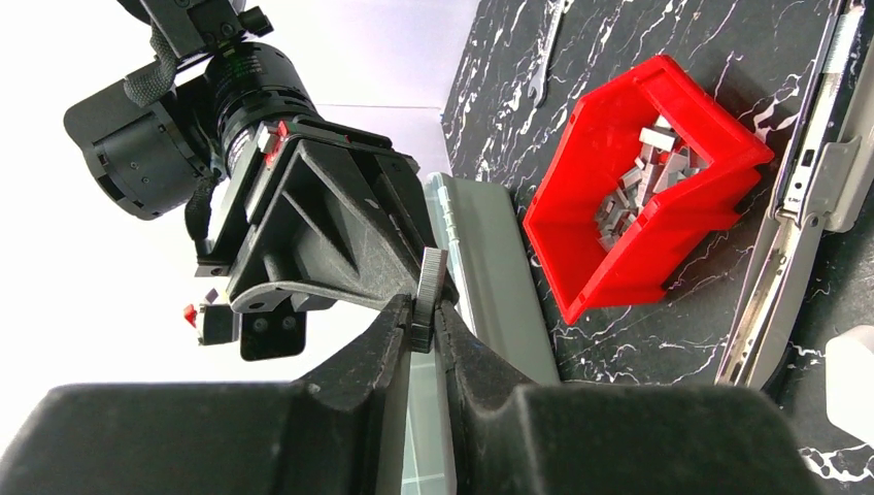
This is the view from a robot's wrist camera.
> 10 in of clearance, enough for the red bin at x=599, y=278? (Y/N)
Y.
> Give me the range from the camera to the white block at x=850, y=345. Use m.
0.200 m.
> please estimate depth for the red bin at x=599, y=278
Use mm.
326 mm.
